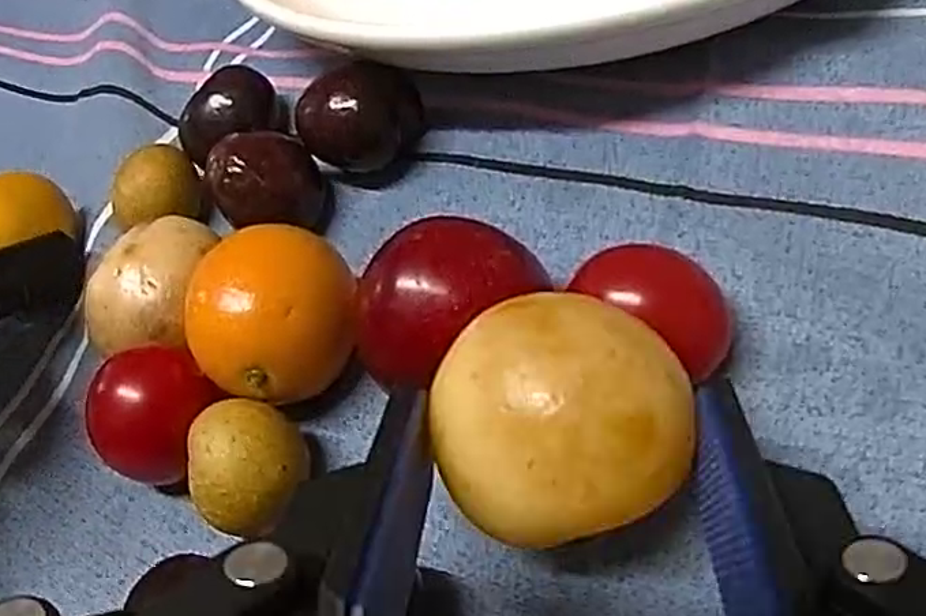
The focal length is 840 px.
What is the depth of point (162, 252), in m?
0.18
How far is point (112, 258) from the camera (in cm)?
17.9
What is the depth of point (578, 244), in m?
0.18
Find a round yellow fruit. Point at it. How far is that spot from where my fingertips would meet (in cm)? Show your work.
Where the fingertips would meet: pixel (576, 423), depth: about 12.9 cm
Round yellow fruit: pixel (562, 423), depth: about 10.6 cm
Forward = object depth - fingertip depth = 10.6 - 12.9 = -2.3 cm
Right of the fingertips: about -0.2 cm
Down from the fingertips: about -0.7 cm
Total distance = sqrt(forward^2 + right^2 + down^2) = sqrt((-2.3)^2 + (-0.2)^2 + (-0.7)^2) = 2.4 cm
